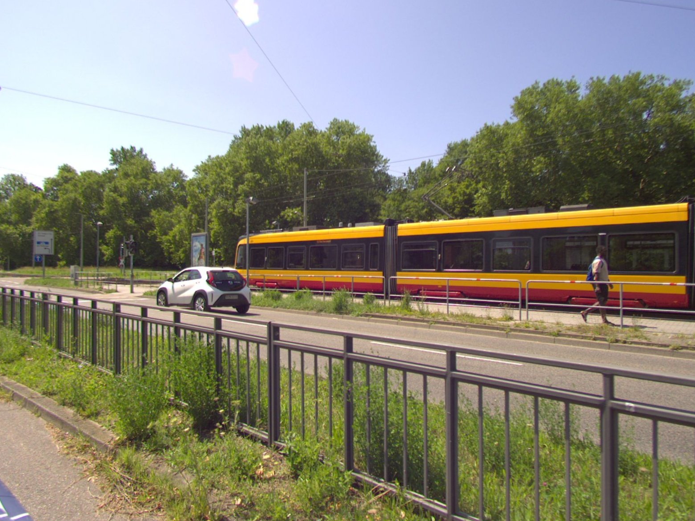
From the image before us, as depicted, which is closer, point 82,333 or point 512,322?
point 82,333

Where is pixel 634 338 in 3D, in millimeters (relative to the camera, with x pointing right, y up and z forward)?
(5542, -1466, 8753)

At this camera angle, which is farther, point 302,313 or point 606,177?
point 606,177

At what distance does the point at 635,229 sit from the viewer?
14087mm

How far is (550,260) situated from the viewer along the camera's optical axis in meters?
17.4

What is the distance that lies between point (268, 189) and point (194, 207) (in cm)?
1336

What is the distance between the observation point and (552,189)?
5443 centimetres

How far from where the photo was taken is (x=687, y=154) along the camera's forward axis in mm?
50741

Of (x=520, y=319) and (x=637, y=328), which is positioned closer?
(x=637, y=328)

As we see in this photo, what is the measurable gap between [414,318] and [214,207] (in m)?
60.1

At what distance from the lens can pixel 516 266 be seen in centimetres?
1885

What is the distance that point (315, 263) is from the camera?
26.9m

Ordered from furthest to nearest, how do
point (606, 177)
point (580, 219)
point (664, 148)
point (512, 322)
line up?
1. point (664, 148)
2. point (606, 177)
3. point (580, 219)
4. point (512, 322)

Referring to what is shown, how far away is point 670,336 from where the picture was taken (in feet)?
29.6

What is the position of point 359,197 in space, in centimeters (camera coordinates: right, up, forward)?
(162, 893, 6493)

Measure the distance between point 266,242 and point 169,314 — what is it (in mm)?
12413

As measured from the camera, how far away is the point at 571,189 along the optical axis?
50072 millimetres

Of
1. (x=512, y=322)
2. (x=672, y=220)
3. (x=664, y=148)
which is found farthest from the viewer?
(x=664, y=148)

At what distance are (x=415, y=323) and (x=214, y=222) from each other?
61.8 metres

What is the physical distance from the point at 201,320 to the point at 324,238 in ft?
36.3

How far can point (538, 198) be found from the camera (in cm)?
5295

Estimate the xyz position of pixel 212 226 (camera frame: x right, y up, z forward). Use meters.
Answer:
(-21.75, 5.33, 70.46)

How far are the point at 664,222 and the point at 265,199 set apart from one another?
64593 mm
